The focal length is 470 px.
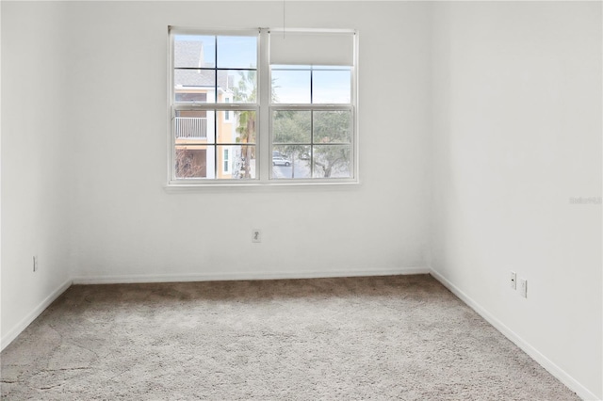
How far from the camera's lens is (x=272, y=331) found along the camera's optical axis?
291cm

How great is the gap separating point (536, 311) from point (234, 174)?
2583mm

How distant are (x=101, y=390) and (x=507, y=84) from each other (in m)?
2.76

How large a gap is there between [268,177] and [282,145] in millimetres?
312

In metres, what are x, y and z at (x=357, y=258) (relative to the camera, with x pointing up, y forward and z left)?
(-0.52, 4.19, -0.50)

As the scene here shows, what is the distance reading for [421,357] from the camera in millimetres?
2521

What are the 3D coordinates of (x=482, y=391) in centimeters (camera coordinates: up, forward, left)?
(-89, 216, -84)

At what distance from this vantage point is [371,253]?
420 cm

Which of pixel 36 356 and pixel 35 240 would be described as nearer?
pixel 36 356

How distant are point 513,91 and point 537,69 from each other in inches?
10.2

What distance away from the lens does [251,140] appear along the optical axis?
409 cm

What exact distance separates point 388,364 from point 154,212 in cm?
241

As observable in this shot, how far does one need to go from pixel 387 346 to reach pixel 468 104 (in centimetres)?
183

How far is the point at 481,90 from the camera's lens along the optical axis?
10.3 ft

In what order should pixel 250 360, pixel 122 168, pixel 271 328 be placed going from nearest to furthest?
1. pixel 250 360
2. pixel 271 328
3. pixel 122 168

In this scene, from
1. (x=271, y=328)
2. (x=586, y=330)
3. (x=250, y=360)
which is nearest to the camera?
(x=586, y=330)

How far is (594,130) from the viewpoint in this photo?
2066 mm

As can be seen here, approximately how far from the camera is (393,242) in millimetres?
4207

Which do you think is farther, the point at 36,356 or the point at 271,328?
the point at 271,328

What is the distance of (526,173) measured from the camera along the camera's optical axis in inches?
102

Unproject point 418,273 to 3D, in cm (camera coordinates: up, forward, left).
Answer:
(-66, 423, -106)

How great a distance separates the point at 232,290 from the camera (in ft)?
12.4

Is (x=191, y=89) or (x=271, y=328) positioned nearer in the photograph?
(x=271, y=328)
